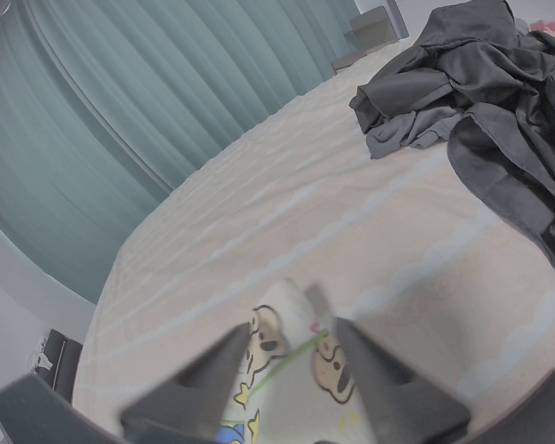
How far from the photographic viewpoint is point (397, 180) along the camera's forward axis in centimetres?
16.0

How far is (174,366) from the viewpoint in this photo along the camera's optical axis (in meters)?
0.162

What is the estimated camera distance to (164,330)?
0.692 ft

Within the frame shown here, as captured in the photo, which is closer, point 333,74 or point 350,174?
point 350,174

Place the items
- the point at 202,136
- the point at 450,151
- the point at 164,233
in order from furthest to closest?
the point at 202,136 > the point at 164,233 > the point at 450,151

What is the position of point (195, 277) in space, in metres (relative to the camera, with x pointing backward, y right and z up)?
(-0.248, -0.115, -0.077)

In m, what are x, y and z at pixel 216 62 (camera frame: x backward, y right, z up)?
(-0.816, -0.341, 0.860)

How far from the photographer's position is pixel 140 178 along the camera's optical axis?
103.7cm

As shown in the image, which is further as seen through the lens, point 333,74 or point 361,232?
point 333,74

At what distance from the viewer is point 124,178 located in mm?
1006

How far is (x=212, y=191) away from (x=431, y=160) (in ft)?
1.473

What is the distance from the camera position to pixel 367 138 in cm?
20.2

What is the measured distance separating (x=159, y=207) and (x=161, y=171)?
0.356 metres

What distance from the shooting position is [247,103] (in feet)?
3.235

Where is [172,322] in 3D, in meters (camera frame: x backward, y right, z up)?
(-0.212, -0.138, -0.130)

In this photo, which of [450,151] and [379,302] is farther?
[450,151]

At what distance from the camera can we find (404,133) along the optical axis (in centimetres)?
17.1

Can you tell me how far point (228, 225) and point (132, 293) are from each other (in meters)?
0.314

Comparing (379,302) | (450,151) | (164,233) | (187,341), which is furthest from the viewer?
(164,233)

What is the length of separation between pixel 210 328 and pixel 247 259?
0.083m

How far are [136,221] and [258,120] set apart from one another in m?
1.085

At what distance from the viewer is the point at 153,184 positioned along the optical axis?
108.2 centimetres

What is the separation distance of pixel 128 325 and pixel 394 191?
0.475 meters
